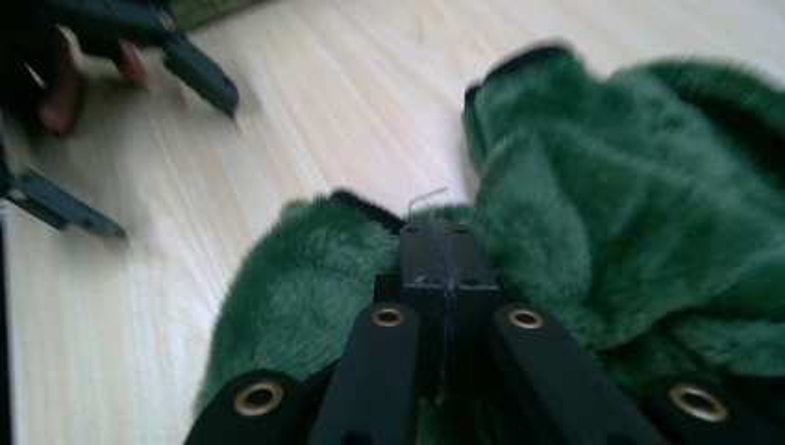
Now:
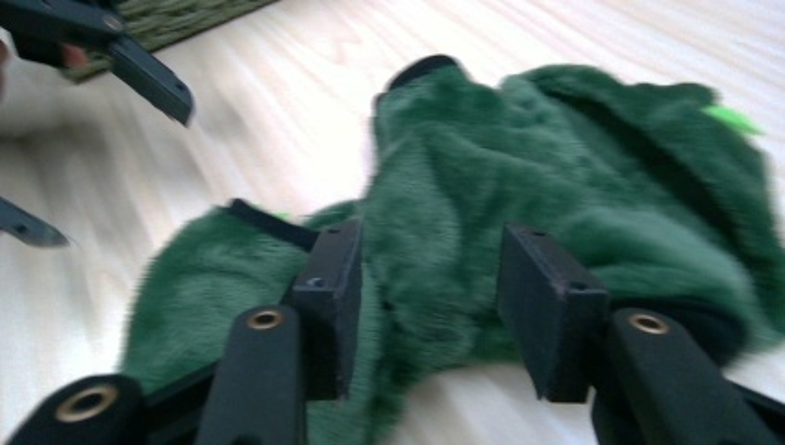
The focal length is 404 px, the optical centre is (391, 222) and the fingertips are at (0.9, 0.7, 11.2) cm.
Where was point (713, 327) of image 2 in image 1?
out of view
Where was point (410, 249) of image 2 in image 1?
[536, 265]
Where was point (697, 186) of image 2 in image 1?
out of view
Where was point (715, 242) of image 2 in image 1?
out of view
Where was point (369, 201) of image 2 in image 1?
[485, 204]
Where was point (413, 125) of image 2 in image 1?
[526, 122]
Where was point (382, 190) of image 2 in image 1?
[499, 192]
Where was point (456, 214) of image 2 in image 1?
[584, 225]
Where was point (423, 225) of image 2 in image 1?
[551, 237]
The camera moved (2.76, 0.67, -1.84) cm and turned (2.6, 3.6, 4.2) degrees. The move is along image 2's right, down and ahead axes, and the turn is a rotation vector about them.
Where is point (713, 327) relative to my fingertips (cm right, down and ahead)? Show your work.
Match in image 1: out of view, so can't triangulate
Depth by eye ≈ 10.3 cm
Right of the camera = (x − centre x) × depth / focal length = (713 − 391) × 10.3 / 404 = 8.2 cm
Down from the camera = (y − centre y) × depth / focal length = (327 − 222) × 10.3 / 404 = 2.7 cm
From the fingertips = (right, down, depth) − fingertips = (8.2, 2.7, 10.3) − (0.9, 0.7, 11.2) = (7.3, 2.0, -0.9) cm
Between the fingers? no
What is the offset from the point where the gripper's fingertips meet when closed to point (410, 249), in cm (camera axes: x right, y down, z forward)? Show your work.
Match in image 1: (536, 265)
Lens distortion: small
Corrected for the turn = (536, 265) rotated by (-2.6, -3.6, -4.2) degrees = (512, 273)
Parallax in x = 512 − 410 = 102 px
Pixels from centre = 512 − 391 = 121 px
Depth = (focal length × move right − pixels from centre × move ahead) / parallax = (404 × 2.76 − 121 × (-1.84)) / 102 = (1115.04 − (-222.64)) / 102 = 1337.68 / 102 = 13.1 cm
Right of the camera = (x − centre x) × depth / focal length = (410 − 391) × 13.1 / 404 = 0.6 cm
Down from the camera = (y − centre y) × depth / focal length = (249 − 222) × 13.1 / 404 = 0.9 cm
From the fingertips = (right, down, depth) − fingertips = (0.6, 0.9, 13.1) − (0.9, 0.7, 11.2) = (-0.3, 0.2, 1.9) cm
Between the fingers? no
